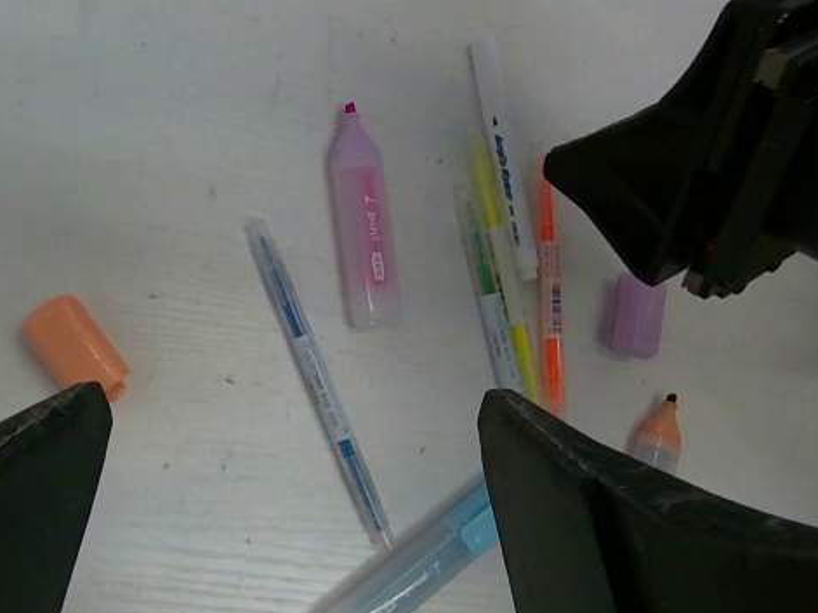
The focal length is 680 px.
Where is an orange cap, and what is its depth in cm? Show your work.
Pixel: (75, 342)
Opposite edges: (40, 305), (113, 402)
Span in pixels = sqrt((113 - 40)^2 + (402 - 305)^2) = 121 px
Actual span: about 4.6 cm
Depth = focal length * actual span / span in pixels = 680 * 4.6 / 121 = 25.9 cm
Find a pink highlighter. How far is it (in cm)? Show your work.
Pixel: (358, 224)
Opposite edges: (345, 104), (376, 326)
Span in pixels = sqrt((376 - 345)^2 + (326 - 104)^2) = 224 px
Actual span: about 10.2 cm
Depth = focal length * actual span / span in pixels = 680 * 10.2 / 224 = 31.0 cm
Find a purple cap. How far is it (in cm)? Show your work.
Pixel: (634, 318)
Opposite edges: (614, 313), (662, 320)
Span in pixels = sqrt((662 - 614)^2 + (320 - 313)^2) = 49 px
Actual span: about 2.6 cm
Depth = focal length * actual span / span in pixels = 680 * 2.6 / 49 = 36.1 cm
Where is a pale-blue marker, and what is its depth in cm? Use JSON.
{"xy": [407, 572], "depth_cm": 29.6}
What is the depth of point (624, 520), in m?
0.081
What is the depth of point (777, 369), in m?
0.383
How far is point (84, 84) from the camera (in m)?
0.281
